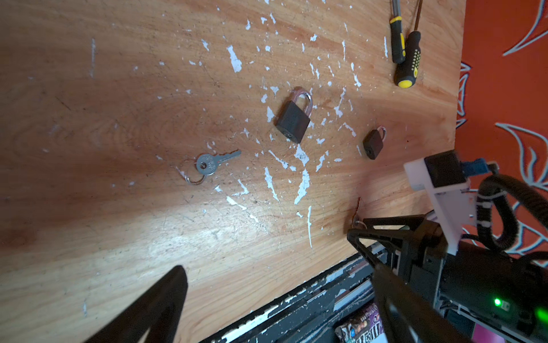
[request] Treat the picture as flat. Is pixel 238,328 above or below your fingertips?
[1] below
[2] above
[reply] 1
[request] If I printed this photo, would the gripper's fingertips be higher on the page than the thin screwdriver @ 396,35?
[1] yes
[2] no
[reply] 2
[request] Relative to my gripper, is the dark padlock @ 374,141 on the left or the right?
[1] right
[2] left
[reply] 1
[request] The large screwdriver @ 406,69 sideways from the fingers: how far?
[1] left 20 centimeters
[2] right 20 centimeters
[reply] 2
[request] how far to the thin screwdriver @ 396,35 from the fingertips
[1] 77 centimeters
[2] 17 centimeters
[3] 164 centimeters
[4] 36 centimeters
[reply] 4
